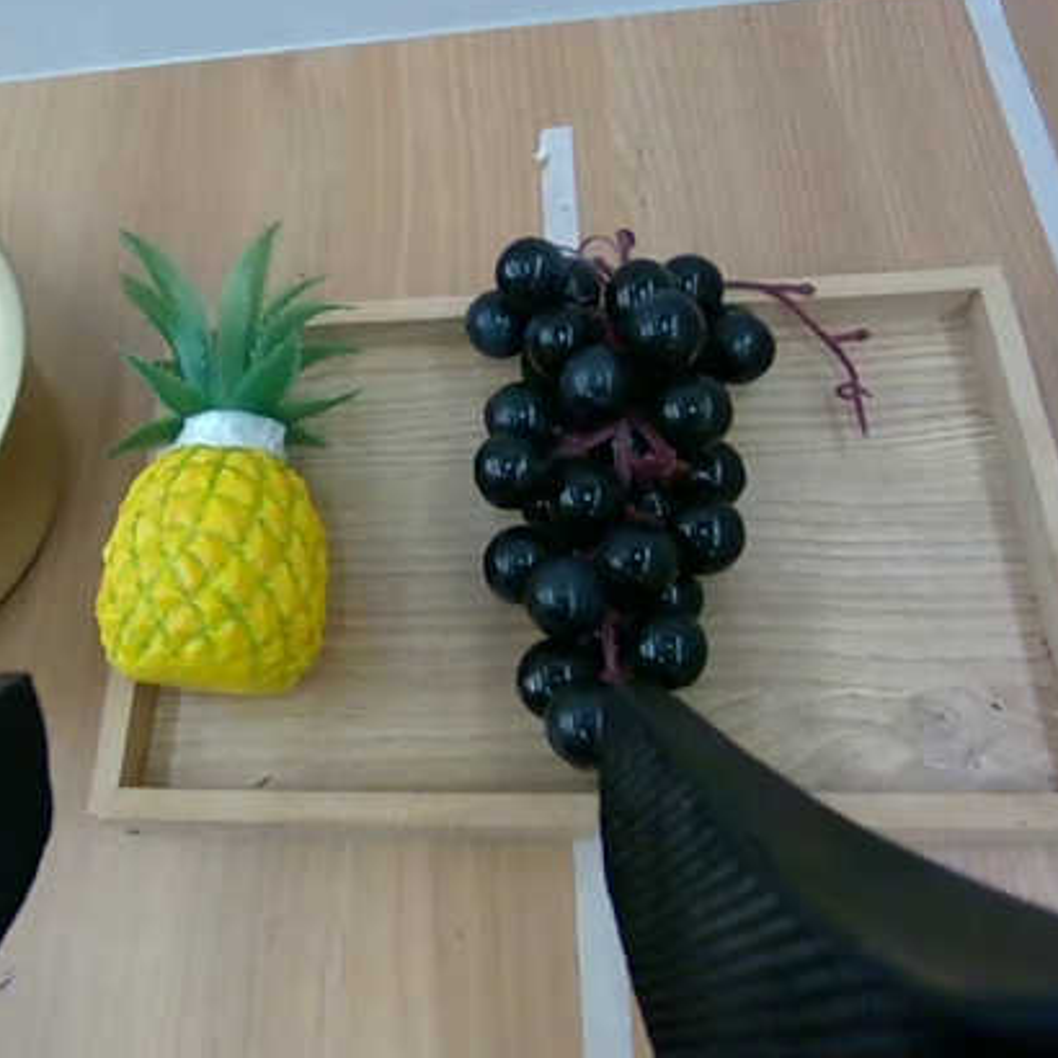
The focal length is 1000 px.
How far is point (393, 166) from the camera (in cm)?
38.0
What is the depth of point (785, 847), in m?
0.07
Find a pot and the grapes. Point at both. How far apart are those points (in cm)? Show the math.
Pot: pixel (11, 372), depth ≈ 27.3 cm
Grapes: pixel (607, 468), depth ≈ 26.8 cm
Difference in the image plane ≈ 16.4 cm
Depth difference = 27.3 − 26.8 = 0.5 cm
Straight-line distance = √(difference in the image plane² + depth difference²) = √(16.4² + 0.5²) = 16.4 cm
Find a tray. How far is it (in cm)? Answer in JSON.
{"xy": [894, 568], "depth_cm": 27.7}
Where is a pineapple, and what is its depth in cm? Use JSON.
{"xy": [215, 568], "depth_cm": 24.3}
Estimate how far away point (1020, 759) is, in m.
0.25
